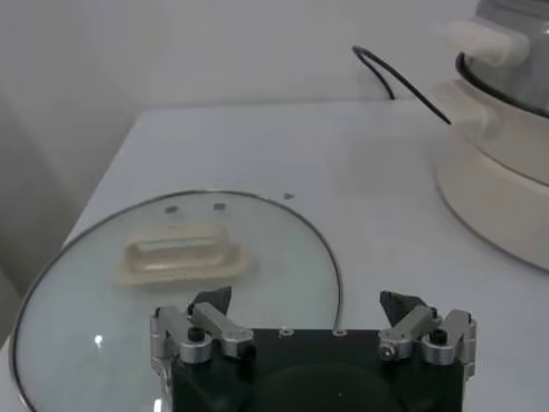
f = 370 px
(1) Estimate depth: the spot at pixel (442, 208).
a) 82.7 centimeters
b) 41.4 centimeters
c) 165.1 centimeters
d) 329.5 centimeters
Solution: b) 41.4 centimeters
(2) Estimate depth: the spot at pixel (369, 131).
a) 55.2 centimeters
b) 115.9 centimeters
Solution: a) 55.2 centimeters
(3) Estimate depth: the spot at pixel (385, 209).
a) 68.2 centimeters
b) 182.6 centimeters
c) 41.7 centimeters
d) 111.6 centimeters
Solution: c) 41.7 centimeters
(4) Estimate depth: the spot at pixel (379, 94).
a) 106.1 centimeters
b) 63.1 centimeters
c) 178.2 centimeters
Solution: b) 63.1 centimeters
